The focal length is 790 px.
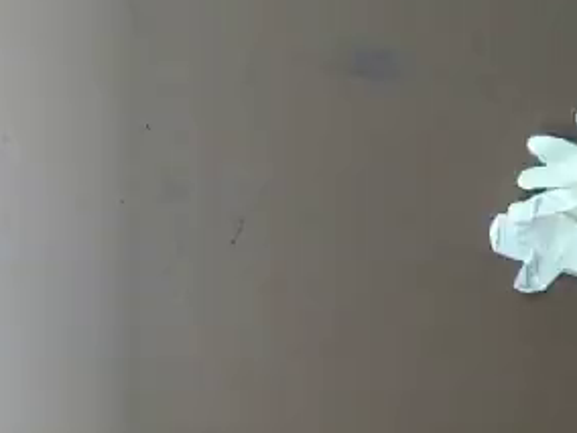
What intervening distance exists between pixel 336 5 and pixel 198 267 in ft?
0.686

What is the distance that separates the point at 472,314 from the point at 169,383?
8.93 inches

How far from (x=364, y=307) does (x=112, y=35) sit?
266 millimetres

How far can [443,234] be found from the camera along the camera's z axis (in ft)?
1.885

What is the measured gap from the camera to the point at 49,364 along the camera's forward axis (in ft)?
1.879

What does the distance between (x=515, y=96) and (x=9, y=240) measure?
0.377 metres

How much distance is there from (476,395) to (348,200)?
17.2 centimetres

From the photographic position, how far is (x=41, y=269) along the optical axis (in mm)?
565

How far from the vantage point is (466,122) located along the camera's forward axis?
1.860 ft

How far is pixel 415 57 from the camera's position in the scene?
1.839 ft

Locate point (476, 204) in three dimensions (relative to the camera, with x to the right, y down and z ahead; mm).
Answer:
(133, -9, 574)

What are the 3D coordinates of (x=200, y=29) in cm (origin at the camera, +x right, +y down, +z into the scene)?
(-6.3, -13.1, 55.2)

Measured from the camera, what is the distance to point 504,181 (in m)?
0.573

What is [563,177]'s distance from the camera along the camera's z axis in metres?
0.560

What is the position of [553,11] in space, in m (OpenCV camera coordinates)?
(0.182, -0.142, 0.561)

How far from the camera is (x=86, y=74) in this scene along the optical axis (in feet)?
1.812

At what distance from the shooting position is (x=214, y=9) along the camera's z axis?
0.551 meters

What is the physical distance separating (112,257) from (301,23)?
214 millimetres
